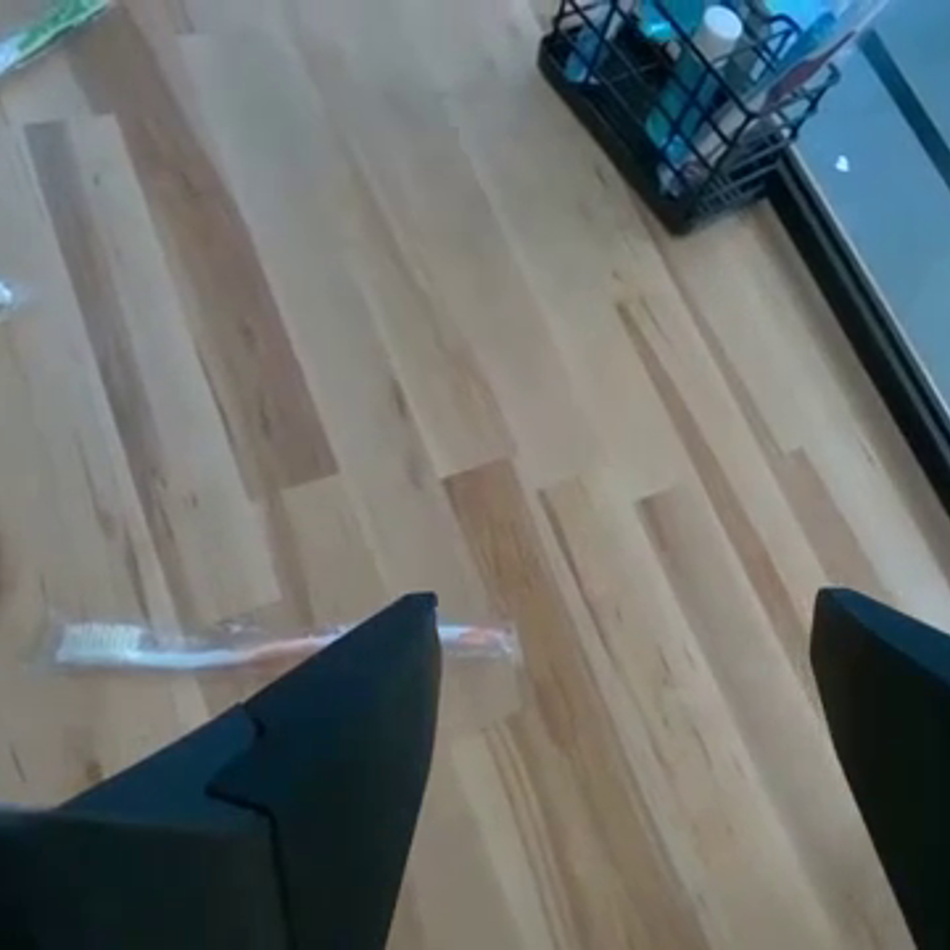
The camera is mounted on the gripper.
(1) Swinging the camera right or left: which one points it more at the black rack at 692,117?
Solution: Right.
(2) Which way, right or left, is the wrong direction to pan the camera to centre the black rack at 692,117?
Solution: Left.
